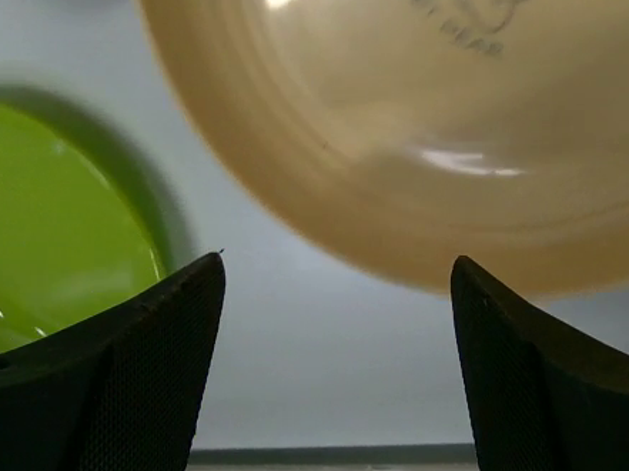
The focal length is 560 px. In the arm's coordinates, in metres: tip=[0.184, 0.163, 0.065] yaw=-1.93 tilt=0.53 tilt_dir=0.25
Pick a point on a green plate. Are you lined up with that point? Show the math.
Green plate: pixel (23, 240)
Going straight down, the gripper lands at: (387, 194)
Error right in the image ≈ -0.178 m
Error up in the image ≈ -0.050 m
Image right, in the arm's axes = (cos(yaw), sin(yaw)) = (cos(-1.93), sin(-1.93)) = (-0.352, -0.936)
Image up, in the arm's axes = (-sin(yaw), cos(yaw)) = (0.936, -0.352)
Move = error right * image right + error up * image up = -0.178 * (-0.352, -0.936) + (-0.050) * (0.936, -0.352) = (0.016, 0.184) m
Target = tip + move = (0.184, 0.163) + (0.016, 0.184) = (0.200, 0.347) m
Distance to move = sqrt(0.016^2 + 0.184^2) = 0.185 m
Lined up (within 0.02 m)? 0.185 >= 0.02, so no
